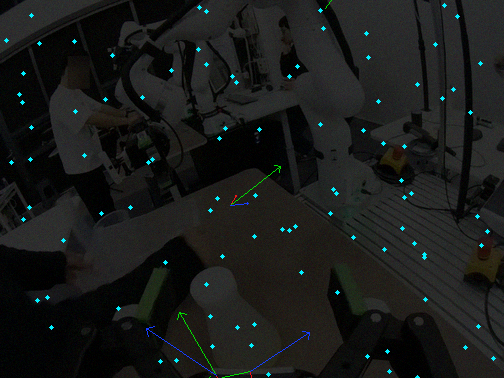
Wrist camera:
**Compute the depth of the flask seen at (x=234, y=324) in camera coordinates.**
Approx. 1.0 feet.

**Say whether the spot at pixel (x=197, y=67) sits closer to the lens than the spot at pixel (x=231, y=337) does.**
No.

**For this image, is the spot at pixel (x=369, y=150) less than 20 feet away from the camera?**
Yes.

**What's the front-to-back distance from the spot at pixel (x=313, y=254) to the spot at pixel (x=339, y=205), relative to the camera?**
Approx. 1.0 feet.

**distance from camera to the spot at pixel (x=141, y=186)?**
Approx. 10.3 feet.

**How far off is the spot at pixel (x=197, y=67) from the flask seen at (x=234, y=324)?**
Approx. 5.4 feet.

